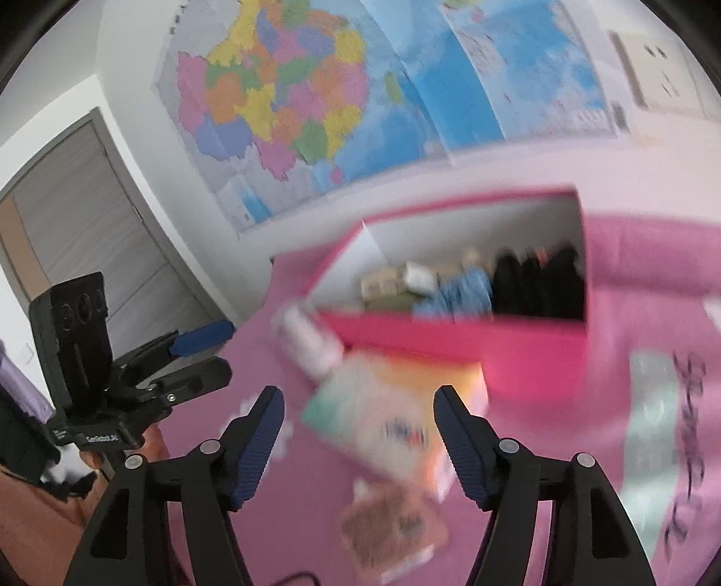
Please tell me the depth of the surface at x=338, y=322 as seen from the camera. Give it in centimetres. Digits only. 25
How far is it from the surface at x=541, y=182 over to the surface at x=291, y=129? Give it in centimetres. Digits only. 39
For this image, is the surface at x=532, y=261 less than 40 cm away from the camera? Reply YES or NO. YES.
